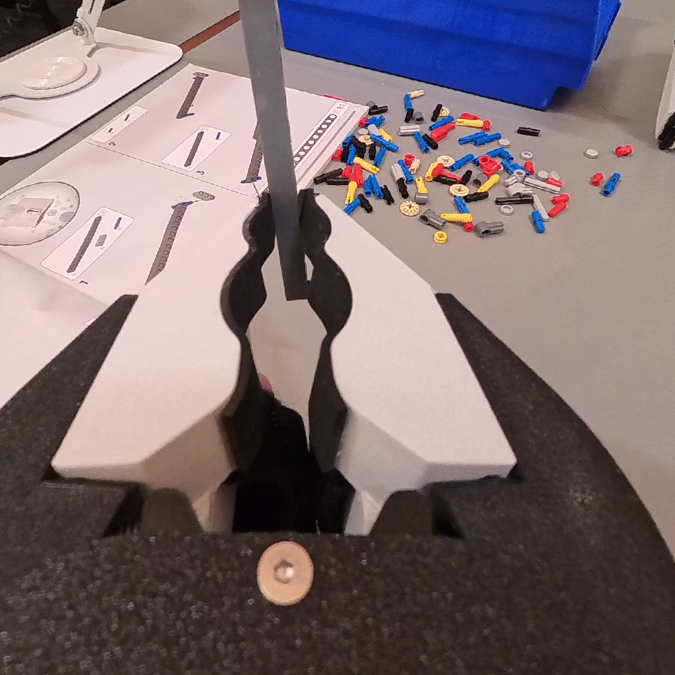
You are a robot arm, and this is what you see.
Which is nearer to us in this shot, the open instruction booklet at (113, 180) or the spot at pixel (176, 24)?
Looks like the open instruction booklet at (113, 180).
